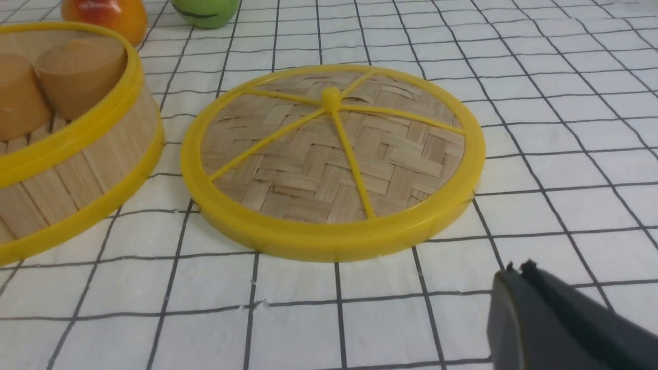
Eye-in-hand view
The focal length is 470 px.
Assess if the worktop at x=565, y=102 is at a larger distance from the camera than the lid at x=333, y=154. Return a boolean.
True
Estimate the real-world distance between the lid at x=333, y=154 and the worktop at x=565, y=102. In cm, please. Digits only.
22.7
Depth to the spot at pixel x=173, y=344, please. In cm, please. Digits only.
24.5
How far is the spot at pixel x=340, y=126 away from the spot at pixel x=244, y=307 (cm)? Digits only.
13.7
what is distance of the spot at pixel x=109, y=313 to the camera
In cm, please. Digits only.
26.0
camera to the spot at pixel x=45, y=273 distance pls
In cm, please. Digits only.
28.3
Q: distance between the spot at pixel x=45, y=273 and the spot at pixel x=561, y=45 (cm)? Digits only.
49.3
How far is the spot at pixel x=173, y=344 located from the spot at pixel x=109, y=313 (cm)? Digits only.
4.5
